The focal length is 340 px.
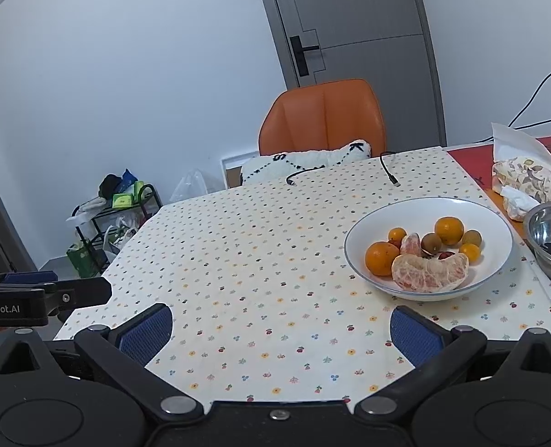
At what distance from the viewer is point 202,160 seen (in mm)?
2067

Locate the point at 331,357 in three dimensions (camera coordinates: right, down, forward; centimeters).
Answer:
(5.4, 13.0, 31.0)

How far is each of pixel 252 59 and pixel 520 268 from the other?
180.2 cm

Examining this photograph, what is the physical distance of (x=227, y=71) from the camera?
5.955 ft

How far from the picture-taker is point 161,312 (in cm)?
11.9

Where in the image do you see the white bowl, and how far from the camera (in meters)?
(494, 223), 0.361 meters

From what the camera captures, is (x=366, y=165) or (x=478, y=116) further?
(x=478, y=116)

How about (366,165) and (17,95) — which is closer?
(366,165)

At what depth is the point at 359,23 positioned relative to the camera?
1.619 meters

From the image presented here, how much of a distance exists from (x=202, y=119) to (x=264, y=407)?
80.81 inches

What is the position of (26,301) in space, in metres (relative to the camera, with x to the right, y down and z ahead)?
(-0.136, 0.042, 0.146)

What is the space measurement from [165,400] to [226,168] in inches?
81.40

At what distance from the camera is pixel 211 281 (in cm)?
48.6

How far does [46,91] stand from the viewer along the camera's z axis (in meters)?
1.879

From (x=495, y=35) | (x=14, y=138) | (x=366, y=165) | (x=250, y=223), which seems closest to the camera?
(x=250, y=223)

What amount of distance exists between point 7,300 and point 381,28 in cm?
199.9

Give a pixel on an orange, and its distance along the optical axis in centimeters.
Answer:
[382, 258], 36.4 centimeters

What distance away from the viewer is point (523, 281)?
301 mm

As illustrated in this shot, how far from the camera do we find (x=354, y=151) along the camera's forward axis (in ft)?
3.379
